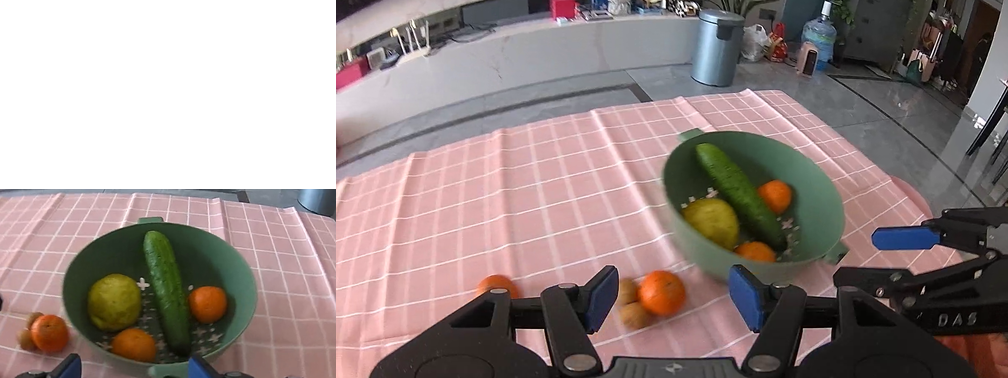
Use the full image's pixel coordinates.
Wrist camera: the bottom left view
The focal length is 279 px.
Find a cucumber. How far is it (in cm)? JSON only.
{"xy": [166, 291], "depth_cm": 29.9}
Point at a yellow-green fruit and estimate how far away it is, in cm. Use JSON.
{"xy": [114, 302], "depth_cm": 28.3}
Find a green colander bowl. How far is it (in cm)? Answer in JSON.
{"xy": [242, 270], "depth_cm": 28.3}
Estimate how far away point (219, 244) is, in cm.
31.0
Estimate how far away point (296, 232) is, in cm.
44.9
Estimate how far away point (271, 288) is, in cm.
36.0
